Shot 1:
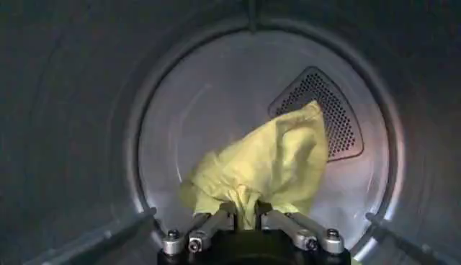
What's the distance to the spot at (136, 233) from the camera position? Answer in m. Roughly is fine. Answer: 0.54
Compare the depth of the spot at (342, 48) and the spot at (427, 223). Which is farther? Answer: spot at (342, 48)
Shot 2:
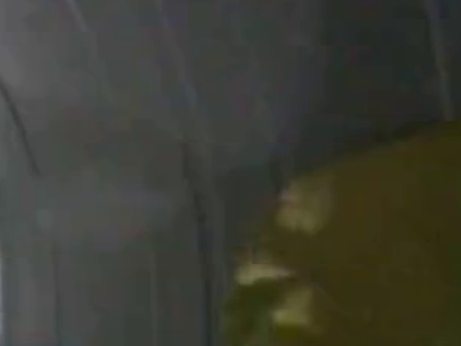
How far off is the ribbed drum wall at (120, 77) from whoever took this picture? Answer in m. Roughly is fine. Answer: 0.35
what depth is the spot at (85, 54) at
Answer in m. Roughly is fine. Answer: 0.35
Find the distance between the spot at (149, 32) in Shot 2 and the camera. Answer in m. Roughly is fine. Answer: 0.33
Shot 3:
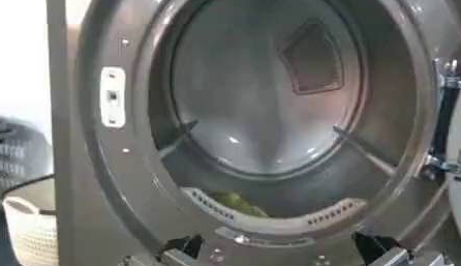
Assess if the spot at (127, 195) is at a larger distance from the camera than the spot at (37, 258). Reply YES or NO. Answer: NO
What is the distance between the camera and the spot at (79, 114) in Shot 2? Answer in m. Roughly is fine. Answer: 0.37
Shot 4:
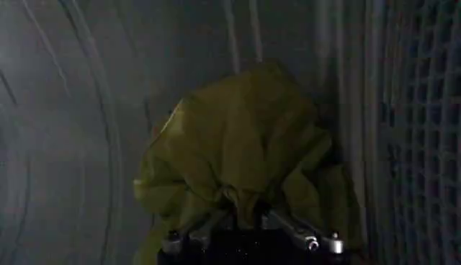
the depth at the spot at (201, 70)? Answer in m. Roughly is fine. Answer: 0.20
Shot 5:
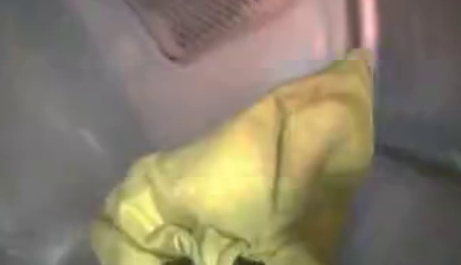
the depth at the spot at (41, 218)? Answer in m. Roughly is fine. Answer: 0.53
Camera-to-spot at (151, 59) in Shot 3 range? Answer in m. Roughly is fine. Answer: 0.04
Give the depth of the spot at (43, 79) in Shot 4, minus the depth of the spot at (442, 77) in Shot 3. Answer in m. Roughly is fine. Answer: 0.20
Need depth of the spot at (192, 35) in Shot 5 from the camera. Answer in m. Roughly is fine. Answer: 0.52
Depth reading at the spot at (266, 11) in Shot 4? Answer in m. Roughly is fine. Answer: 0.19
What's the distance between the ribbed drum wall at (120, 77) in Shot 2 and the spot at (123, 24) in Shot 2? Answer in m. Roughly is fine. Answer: 0.03
